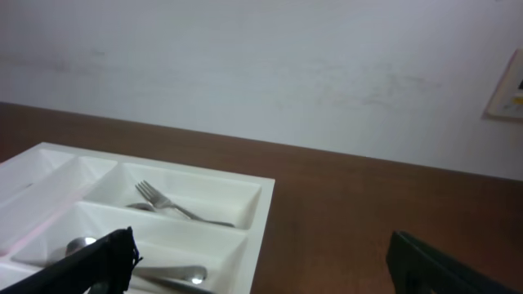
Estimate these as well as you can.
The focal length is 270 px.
1. Test item: indicate whether the metal fork is located left or right of the gripper. Tell me briefly.
left
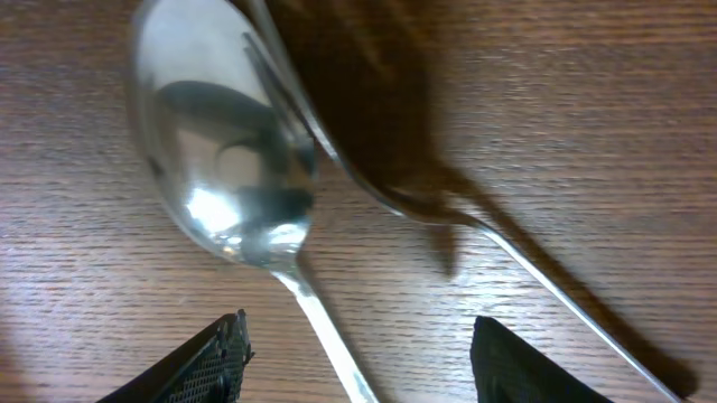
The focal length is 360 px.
2. Test item: indicate whether the spoon seen at (225,144) is located left or right of the gripper. Tell me briefly.
left
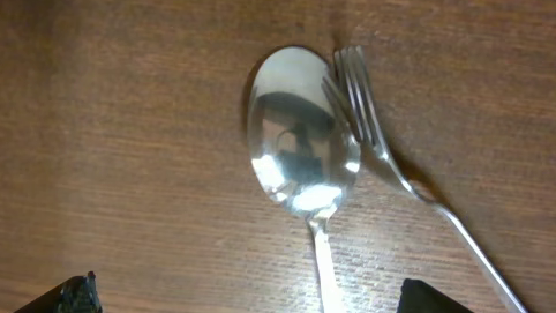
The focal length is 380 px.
3. Test item: indicate whether the metal fork is located left or right of the gripper. Tell me briefly.
right
